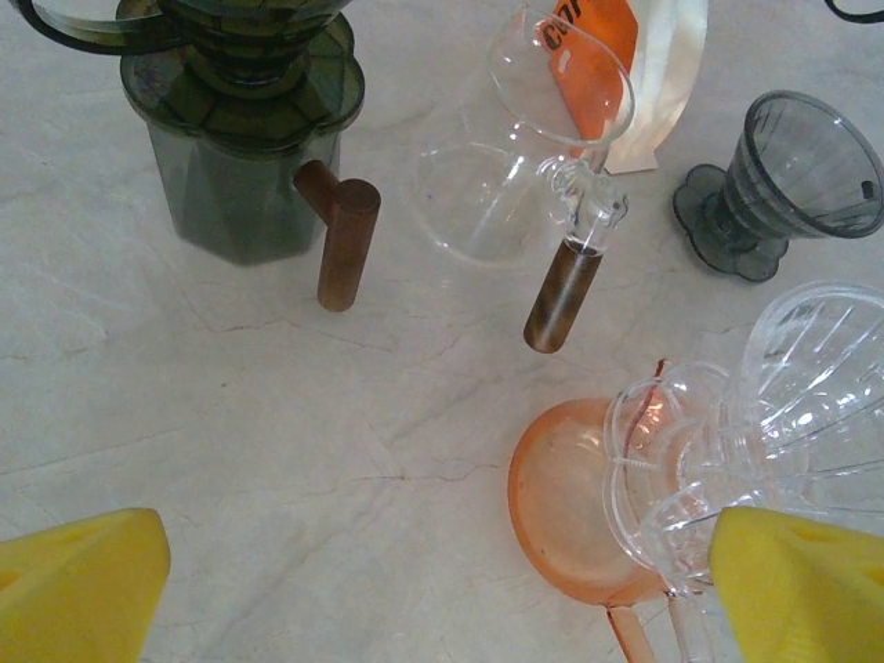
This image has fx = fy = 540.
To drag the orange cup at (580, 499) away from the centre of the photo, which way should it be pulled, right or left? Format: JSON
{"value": "right"}
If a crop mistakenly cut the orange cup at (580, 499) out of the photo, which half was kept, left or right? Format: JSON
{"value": "left"}
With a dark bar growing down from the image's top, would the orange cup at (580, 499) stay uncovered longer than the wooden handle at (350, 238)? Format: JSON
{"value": "yes"}
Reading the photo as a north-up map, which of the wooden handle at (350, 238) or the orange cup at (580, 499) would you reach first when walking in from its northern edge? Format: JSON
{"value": "the wooden handle"}
